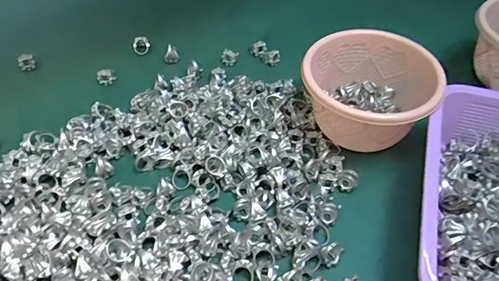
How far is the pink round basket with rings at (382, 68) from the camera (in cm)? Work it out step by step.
Endpoints: (302, 82), (446, 82)
Actual size: about 16.9 cm
Size in the image = 446 - 302 = 144 px
Focal length: about 420 px
Distance from the camera = focal length * actual size / size in the image = 420 * 16.9 / 144 = 49.3 cm
